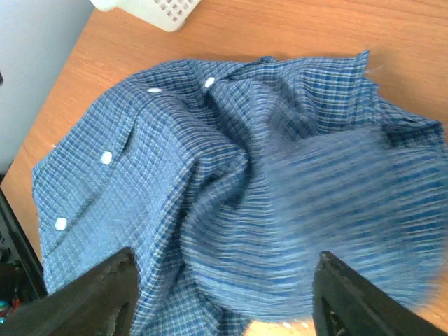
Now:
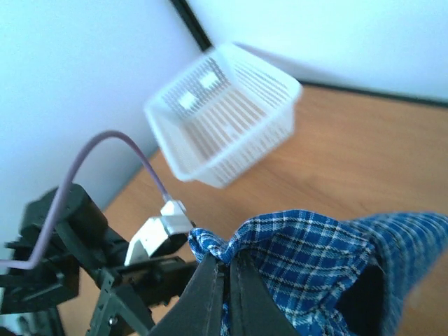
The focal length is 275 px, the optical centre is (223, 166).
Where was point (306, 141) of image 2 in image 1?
out of view
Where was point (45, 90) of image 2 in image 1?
out of view
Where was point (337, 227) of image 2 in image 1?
moved
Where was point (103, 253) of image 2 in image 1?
out of view
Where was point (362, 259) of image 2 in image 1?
moved
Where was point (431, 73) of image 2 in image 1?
out of view
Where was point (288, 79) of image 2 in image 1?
out of view
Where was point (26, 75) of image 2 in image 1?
out of view
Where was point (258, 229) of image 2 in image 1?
moved
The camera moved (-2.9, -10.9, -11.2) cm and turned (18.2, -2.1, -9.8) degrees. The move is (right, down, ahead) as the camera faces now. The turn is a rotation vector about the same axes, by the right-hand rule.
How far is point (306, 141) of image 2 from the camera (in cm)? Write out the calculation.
Same point in image 1: out of view, so can't triangulate
Depth by eye ≈ 51.0 cm
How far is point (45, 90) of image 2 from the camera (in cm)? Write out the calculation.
Same point in image 1: out of view, so can't triangulate
Depth by eye ≈ 60.6 cm
